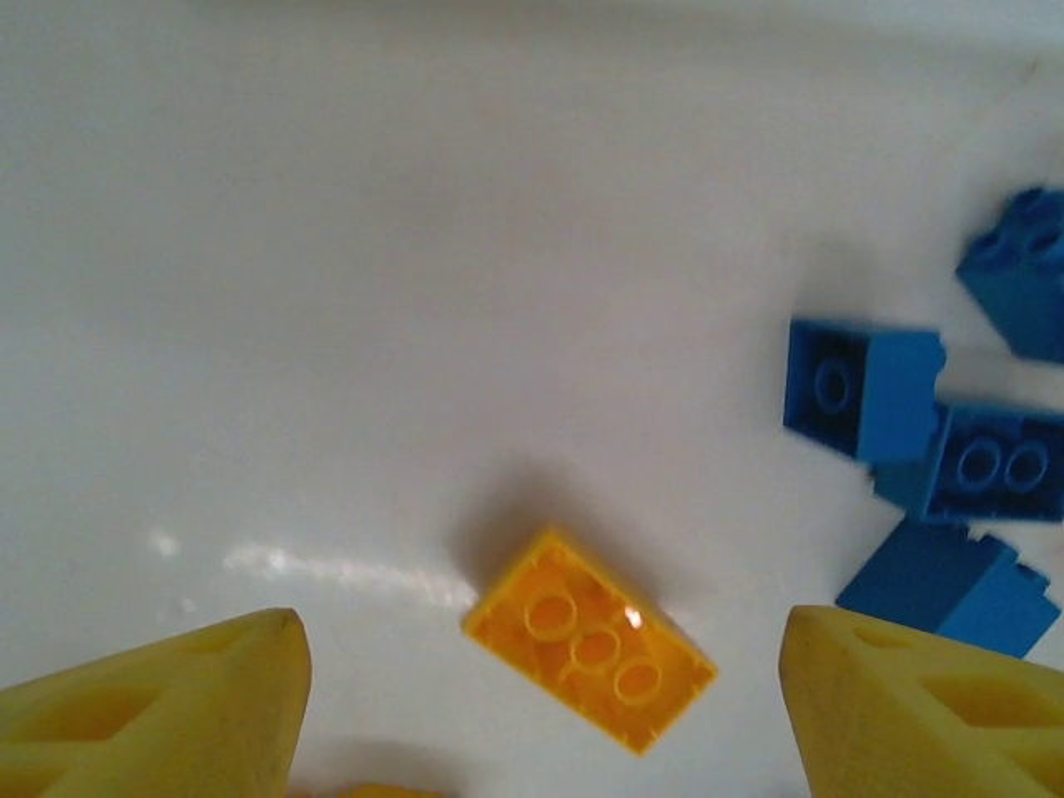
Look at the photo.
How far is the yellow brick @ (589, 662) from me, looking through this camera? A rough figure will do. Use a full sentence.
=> The yellow brick @ (589, 662) appears at a camera distance of 16 centimeters.
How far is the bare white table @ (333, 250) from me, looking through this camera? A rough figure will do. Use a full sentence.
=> The bare white table @ (333, 250) appears at a camera distance of 15 centimeters.
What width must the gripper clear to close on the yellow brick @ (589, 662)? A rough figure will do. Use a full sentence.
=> The physical width of the yellow brick @ (589, 662) comes out to 3 centimeters.
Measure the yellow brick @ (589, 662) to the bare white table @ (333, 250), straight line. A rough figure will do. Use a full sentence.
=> The actual distance between the yellow brick @ (589, 662) and the bare white table @ (333, 250) is close to 12 centimeters.
